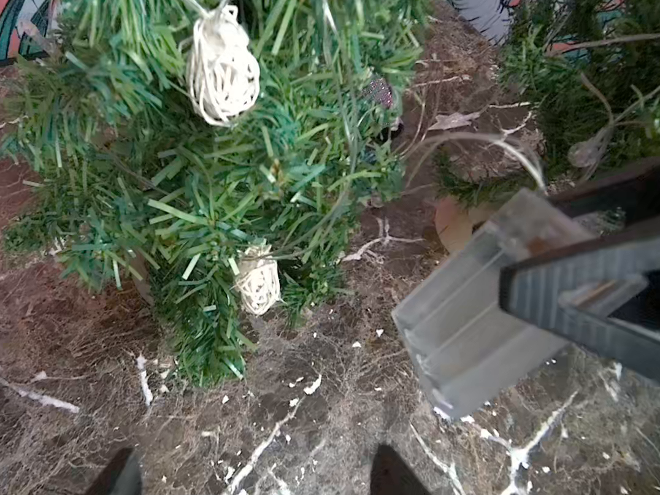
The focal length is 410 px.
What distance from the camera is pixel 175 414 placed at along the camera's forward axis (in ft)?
1.063

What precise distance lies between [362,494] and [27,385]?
28.1 centimetres

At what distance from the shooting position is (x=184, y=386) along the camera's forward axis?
33.5 centimetres

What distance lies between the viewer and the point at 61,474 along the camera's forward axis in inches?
10.95

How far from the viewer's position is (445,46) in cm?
69.4

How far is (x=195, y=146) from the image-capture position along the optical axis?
150 mm

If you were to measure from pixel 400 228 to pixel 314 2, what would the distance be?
363 mm

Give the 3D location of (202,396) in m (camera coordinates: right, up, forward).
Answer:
(-0.108, -0.118, 0.338)

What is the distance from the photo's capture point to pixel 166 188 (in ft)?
0.527

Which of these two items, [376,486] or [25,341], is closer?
[376,486]

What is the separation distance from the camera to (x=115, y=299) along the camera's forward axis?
1.136 feet

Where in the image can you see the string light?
(221, 72)

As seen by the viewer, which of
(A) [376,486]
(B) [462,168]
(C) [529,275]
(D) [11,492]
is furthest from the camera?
(B) [462,168]

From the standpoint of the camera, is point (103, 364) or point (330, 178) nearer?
point (330, 178)

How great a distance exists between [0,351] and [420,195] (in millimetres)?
457

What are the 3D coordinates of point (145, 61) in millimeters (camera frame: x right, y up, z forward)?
(-59, 56, 122)

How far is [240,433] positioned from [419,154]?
15.19 inches

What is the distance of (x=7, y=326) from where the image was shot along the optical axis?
30.5 centimetres
